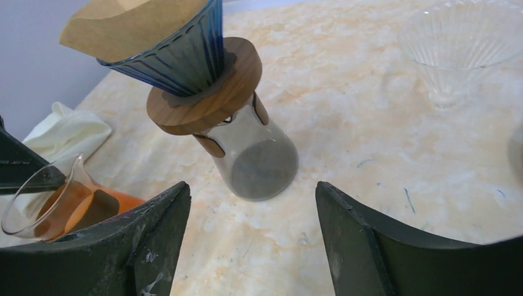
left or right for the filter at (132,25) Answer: The answer is left.
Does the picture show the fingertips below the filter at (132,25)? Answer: Yes.
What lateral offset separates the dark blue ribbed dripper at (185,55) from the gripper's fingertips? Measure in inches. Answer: Something like 1.7 inches to the left.
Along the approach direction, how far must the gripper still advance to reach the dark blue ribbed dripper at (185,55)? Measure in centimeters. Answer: Roughly 6.8 centimeters ahead of the tips.
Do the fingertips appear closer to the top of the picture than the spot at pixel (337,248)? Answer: Yes.
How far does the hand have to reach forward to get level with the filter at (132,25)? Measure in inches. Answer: Close to 2.3 inches.
